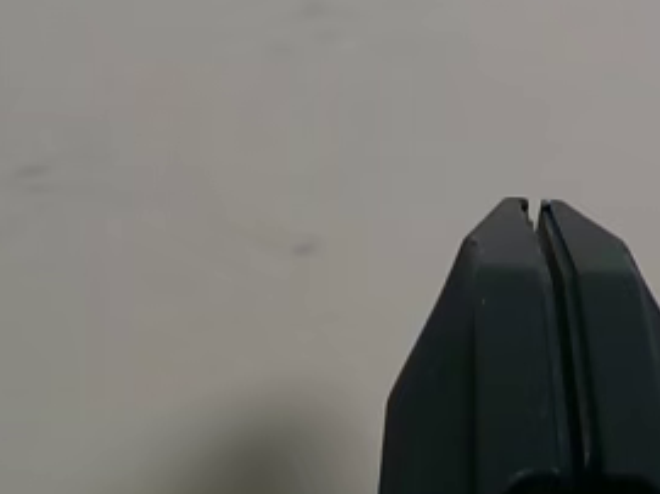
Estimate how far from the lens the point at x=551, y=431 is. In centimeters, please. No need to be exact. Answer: Around 8 centimeters.
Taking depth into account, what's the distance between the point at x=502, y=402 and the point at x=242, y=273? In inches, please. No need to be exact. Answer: Around 5 inches.
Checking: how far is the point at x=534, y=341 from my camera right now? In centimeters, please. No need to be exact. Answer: Around 9 centimeters.
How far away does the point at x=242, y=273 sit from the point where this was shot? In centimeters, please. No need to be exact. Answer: Around 21 centimeters.
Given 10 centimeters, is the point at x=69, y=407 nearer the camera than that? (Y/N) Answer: N.
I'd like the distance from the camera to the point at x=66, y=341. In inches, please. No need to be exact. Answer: Around 8 inches.
